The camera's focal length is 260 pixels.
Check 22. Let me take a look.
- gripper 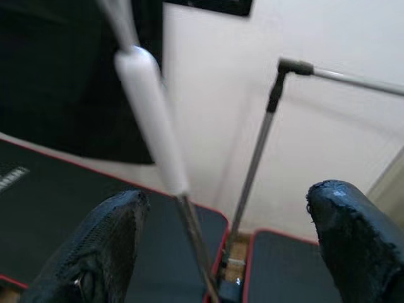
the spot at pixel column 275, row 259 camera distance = 501 mm
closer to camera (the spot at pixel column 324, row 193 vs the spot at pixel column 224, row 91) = The spot at pixel column 324, row 193
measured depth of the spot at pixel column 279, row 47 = 561 mm
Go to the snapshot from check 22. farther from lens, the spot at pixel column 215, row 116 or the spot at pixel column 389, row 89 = The spot at pixel column 215, row 116
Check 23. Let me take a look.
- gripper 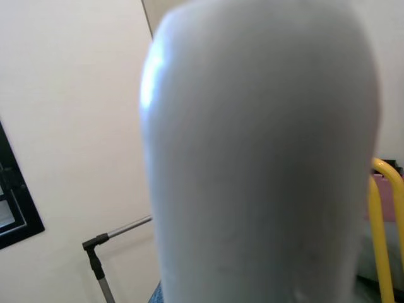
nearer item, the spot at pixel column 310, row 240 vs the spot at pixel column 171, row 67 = The spot at pixel column 171, row 67
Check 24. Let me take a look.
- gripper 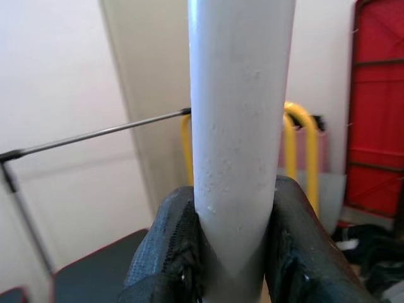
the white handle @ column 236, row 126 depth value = 61 mm
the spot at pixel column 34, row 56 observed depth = 841 mm
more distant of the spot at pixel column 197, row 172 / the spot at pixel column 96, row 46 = The spot at pixel column 96, row 46
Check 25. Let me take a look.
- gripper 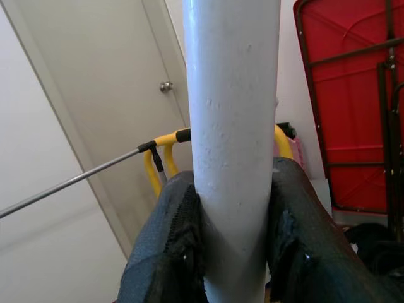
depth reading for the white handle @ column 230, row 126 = 62 mm
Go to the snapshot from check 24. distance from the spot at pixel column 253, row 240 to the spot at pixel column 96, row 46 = 1044 mm
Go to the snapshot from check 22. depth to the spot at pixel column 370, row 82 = 478 mm
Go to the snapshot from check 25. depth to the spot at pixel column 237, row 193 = 66 mm
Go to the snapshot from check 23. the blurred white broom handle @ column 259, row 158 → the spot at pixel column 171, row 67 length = 54 mm
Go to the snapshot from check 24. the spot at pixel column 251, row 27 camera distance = 69 mm
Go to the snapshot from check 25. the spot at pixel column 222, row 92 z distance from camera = 60 mm
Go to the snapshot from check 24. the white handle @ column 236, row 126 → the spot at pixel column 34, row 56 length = 1003 mm
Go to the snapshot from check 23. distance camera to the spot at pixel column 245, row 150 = 84 mm
